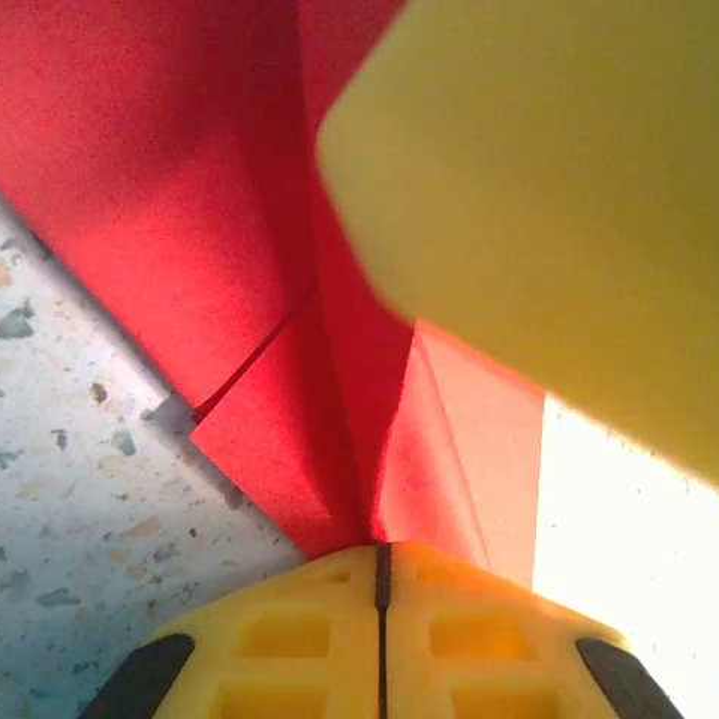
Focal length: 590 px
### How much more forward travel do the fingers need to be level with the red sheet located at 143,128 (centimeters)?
0.7 cm

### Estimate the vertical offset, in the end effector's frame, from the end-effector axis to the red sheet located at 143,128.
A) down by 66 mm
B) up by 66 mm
B)

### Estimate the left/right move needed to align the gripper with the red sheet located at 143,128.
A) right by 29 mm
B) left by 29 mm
B)

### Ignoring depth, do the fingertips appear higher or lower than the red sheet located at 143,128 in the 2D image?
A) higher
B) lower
B)

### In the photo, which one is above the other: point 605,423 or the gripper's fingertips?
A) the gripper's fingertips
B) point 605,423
B)

